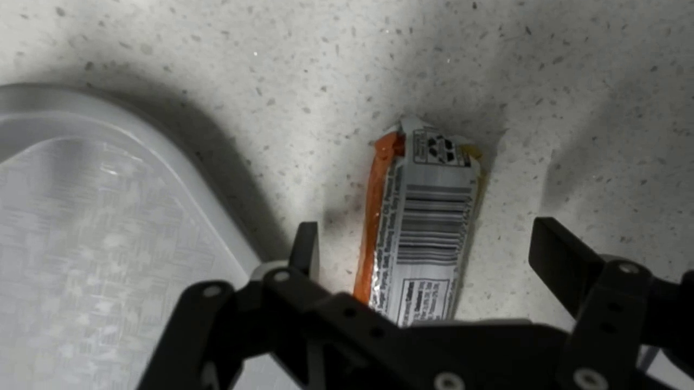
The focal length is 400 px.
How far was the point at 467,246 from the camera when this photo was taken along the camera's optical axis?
0.182m

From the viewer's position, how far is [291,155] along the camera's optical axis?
6.36 inches

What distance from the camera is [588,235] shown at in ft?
0.606

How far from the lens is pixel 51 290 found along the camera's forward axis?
17.0 centimetres

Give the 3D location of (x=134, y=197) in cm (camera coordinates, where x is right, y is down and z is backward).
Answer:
(-8.7, 0.3, -16.0)

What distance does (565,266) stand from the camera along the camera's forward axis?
0.134m

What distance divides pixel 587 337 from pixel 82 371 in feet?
0.684

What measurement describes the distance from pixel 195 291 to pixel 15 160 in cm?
10.5

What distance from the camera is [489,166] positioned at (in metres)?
0.170

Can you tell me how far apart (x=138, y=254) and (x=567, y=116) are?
0.190m

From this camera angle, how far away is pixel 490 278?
189 mm

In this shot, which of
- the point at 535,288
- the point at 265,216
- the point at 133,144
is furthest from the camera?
the point at 535,288

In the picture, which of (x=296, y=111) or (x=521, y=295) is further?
(x=521, y=295)

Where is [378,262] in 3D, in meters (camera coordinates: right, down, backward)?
(0.011, 0.028, -0.153)

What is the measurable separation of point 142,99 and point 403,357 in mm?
133

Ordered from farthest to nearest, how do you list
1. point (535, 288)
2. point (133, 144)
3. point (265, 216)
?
point (535, 288)
point (265, 216)
point (133, 144)

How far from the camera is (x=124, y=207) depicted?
161 millimetres

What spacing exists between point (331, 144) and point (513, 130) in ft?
0.250

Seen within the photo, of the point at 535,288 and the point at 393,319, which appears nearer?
the point at 393,319

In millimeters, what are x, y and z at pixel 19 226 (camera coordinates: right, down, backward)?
(-133, 14, -159)

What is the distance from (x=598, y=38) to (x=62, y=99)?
0.197 metres

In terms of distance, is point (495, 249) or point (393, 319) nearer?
point (393, 319)

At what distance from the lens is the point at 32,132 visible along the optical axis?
14.3 cm
